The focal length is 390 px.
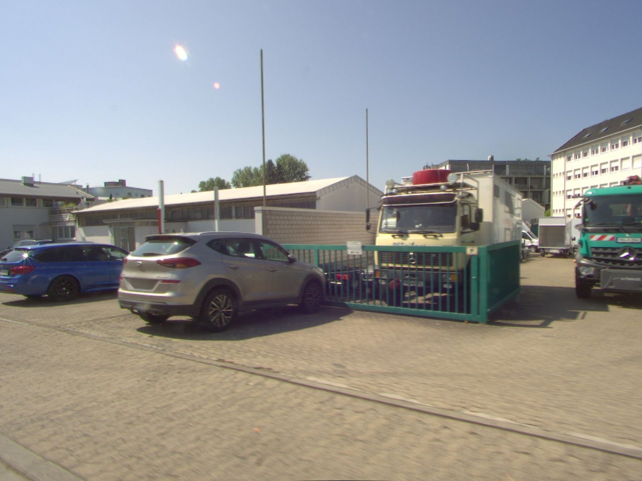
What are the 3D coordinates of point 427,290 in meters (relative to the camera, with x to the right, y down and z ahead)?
(2.42, 1.07, 8.75)

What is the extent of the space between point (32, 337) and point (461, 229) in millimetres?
8069

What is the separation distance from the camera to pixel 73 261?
10.5m

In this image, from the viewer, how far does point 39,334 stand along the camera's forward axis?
6655 millimetres

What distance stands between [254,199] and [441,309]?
16640mm

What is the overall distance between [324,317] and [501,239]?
569 cm

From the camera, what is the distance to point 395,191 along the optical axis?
987cm

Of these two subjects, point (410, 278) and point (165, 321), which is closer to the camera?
point (165, 321)

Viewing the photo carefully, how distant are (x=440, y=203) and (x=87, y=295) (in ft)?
31.5

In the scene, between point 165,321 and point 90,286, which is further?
point 90,286

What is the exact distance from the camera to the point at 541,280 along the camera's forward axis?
16764mm

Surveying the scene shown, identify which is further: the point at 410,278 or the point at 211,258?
the point at 410,278

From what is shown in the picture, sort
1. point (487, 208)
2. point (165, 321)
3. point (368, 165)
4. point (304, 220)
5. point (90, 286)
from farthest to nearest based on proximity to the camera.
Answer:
point (368, 165) → point (304, 220) → point (90, 286) → point (487, 208) → point (165, 321)

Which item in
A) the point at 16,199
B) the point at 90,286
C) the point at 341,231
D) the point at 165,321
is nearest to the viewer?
the point at 165,321

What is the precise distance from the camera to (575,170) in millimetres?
64805

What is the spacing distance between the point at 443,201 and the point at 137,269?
6.26 metres

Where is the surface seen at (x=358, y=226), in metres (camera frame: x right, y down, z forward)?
(1.50, -0.52, 15.49)

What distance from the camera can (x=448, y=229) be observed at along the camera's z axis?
28.2ft

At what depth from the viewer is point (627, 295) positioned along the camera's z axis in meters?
12.2

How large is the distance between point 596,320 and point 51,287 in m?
12.8

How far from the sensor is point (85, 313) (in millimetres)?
8315

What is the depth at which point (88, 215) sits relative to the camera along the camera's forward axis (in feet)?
117

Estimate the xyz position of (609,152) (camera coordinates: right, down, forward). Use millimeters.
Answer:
(43276, -12695, 57167)
